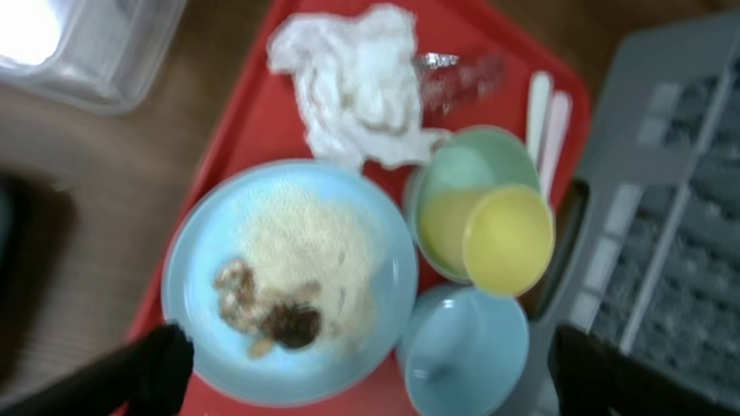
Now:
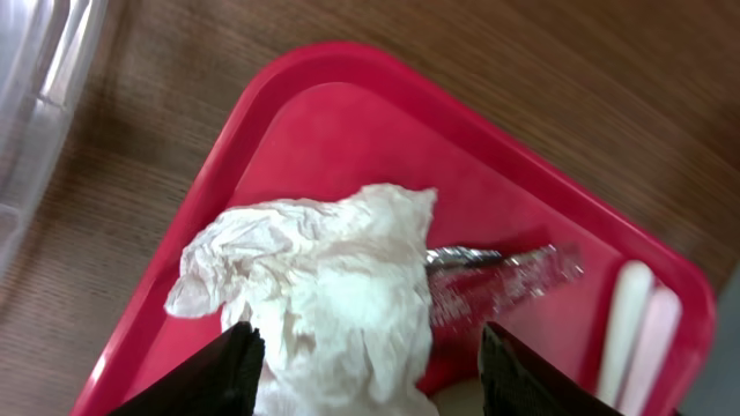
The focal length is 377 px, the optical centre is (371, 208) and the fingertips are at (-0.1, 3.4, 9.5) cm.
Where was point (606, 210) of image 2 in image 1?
[519, 31]
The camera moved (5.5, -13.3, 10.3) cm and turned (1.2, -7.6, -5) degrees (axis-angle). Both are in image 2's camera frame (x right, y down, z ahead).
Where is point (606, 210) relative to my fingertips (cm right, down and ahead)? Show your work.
Same point in image 1: (519, 31)
Lens distortion: small
With the camera's turn undone = (519, 31) rotated by (-1.2, 7.6, 5) degrees = (594, 46)
Shift in y = 46 − 210 = -164 px
Pixels from centre = 46 − 208 = -162 px
Depth = (focal length × move down − pixels from centre × move ahead) / shift = (377 × (-13.3) − (-162) × 10.3) / (-164) = (-5014.1 − (-1668.6)) / (-164) = -3345.5 / (-164) = 20.4 cm
Right of the camera = (x − centre x) × depth / focal length = (606 − 371) × 20.4 / 377 = 12.7 cm
Down from the camera = (y − centre y) × depth / focal length = (210 − 208) × 20.4 / 377 = 0.1 cm
From the fingertips = (right, down, depth) − fingertips = (12.7, 0.1, 20.4) − (-0.1, 3.4, 9.5) = (12.8, -3.3, 10.9) cm
Is that point where the fingertips would close? no
